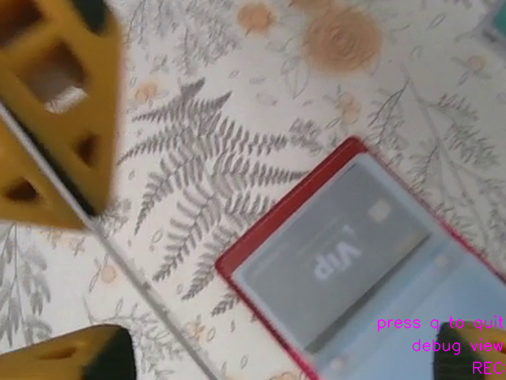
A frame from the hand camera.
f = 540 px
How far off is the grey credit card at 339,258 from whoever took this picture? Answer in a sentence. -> From the viewpoint of this photo, the grey credit card at 339,258 is 27.8 cm away.
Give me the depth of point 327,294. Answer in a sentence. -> Seen from the camera, point 327,294 lies at a depth of 27.5 cm.
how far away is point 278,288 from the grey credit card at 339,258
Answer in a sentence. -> Measured in 3D, the distance from the grey credit card at 339,258 to point 278,288 is 3.5 cm.
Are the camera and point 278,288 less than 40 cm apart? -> yes
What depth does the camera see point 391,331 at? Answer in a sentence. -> From the look of it, point 391,331 is 26.6 cm from the camera.
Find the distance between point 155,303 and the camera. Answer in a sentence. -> The camera depth at point 155,303 is 29.6 cm.
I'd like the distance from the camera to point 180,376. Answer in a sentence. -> In camera coordinates, point 180,376 has a depth of 28.6 cm.
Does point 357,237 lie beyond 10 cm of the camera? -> yes
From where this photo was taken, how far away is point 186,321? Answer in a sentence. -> The camera sees point 186,321 at a depth of 29.3 cm.
